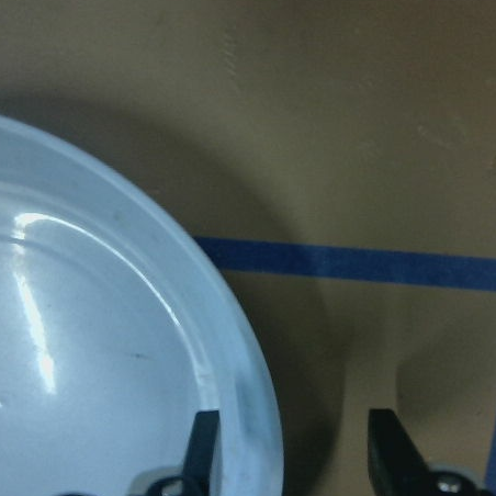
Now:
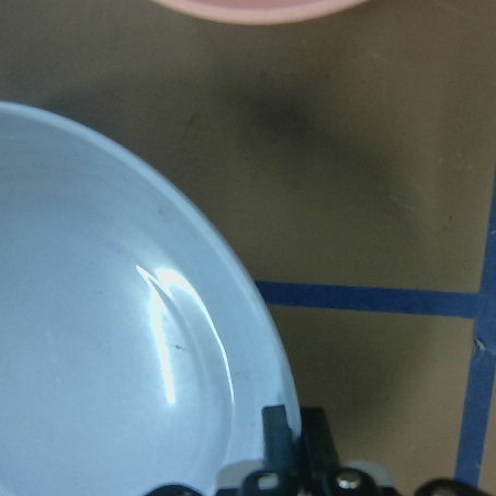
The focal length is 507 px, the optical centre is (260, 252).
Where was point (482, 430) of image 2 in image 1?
out of view
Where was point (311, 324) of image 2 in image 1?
[307, 298]
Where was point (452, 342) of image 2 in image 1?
[489, 325]
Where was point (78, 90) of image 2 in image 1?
out of view
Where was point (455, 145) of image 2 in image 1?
out of view
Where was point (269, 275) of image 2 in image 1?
[254, 233]
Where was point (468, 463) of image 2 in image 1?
out of view
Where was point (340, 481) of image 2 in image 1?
on the gripper
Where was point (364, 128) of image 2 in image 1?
[389, 35]
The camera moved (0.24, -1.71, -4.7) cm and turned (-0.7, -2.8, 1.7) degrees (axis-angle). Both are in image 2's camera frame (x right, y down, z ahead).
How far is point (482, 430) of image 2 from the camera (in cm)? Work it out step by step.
Same point in image 1: out of view, so can't triangulate
Depth ≈ 20.4 cm
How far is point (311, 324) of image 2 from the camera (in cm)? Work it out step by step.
Same point in image 1: (307, 298)
Lens distortion: small
Without the rotation = (307, 298) rotated by (0.7, 2.8, -1.7) degrees = (333, 290)
Disparity in y = 290 - 324 = -34 px
Pixels from centre = 290 - 252 = 38 px
Depth = (focal length × move down - pixels from centre × move ahead) / disparity = (507 × (-1.71) - 38 × (-4.7)) / (-34) = (-866.97 - (-178.6)) / (-34) = -688.37 / (-34) = 20.2 cm
